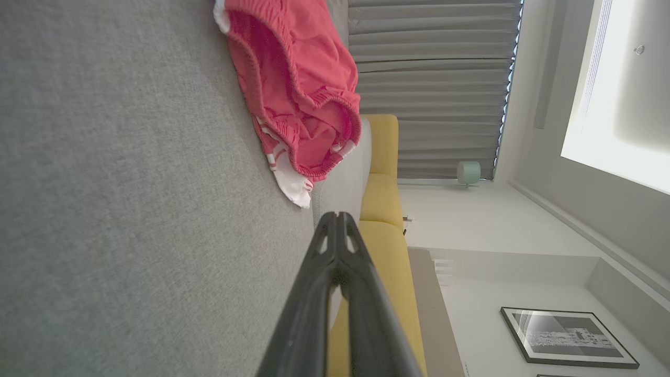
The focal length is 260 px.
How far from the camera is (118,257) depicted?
0.109 m

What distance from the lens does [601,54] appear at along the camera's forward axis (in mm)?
2157

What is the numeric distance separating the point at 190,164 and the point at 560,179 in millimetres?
3465

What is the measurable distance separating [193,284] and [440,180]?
386.9cm

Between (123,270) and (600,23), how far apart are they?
11.561 ft

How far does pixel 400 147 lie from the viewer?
362.0cm

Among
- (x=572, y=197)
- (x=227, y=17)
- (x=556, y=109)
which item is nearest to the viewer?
(x=227, y=17)

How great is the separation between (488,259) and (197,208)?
2.257m

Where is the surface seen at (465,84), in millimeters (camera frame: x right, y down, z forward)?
(1653, -1474, 3208)

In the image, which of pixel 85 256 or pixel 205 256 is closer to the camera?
pixel 85 256

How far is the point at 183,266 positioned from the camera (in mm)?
144

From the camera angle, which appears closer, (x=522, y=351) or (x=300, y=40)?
(x=300, y=40)

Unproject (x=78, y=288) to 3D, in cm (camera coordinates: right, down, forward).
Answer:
(-10.0, 3.4, 9.5)

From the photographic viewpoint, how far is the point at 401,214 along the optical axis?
2.009 metres

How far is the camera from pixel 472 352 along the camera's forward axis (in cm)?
146.1

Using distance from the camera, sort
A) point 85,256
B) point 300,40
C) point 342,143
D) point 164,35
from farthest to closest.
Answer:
point 342,143
point 300,40
point 164,35
point 85,256

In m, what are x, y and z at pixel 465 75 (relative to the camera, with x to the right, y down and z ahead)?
(1.635, -1.571, 3.169)

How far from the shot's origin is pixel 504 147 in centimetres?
334.9

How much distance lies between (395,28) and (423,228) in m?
2.491

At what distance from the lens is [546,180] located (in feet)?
9.188

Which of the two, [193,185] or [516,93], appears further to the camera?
[516,93]

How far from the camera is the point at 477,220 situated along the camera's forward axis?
2.430 m

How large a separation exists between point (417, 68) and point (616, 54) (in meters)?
1.863
